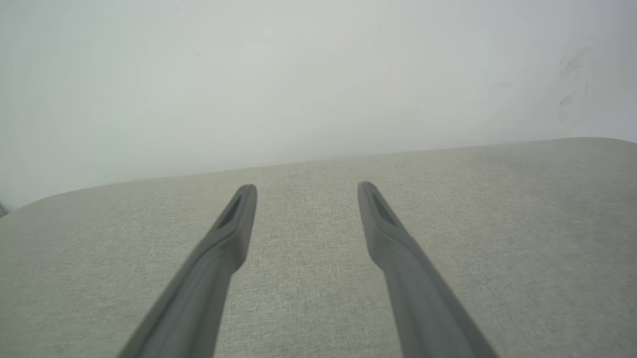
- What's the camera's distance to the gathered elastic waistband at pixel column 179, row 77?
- This photo doesn't show any gathered elastic waistband.
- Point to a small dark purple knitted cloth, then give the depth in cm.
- I can't find the small dark purple knitted cloth in this picture.
